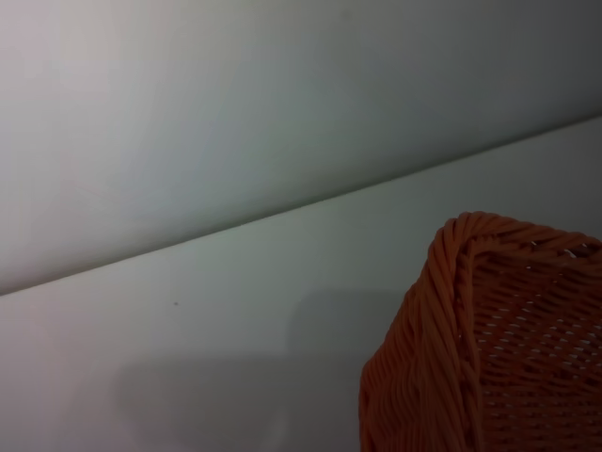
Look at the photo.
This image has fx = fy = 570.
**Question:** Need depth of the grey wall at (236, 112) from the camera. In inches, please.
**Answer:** 14.2 inches

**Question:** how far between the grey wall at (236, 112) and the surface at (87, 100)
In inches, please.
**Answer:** 3.7 inches

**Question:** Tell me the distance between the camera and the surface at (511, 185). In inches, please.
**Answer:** 18.8 inches

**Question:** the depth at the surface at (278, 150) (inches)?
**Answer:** 16.2 inches

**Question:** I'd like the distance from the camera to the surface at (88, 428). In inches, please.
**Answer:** 13.4 inches

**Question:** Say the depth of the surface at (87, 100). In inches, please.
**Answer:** 11.9 inches

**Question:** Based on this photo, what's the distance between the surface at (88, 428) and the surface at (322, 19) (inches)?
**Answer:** 10.8 inches

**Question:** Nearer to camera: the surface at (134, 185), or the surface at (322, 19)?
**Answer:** the surface at (322, 19)

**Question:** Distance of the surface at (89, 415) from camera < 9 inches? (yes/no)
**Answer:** no

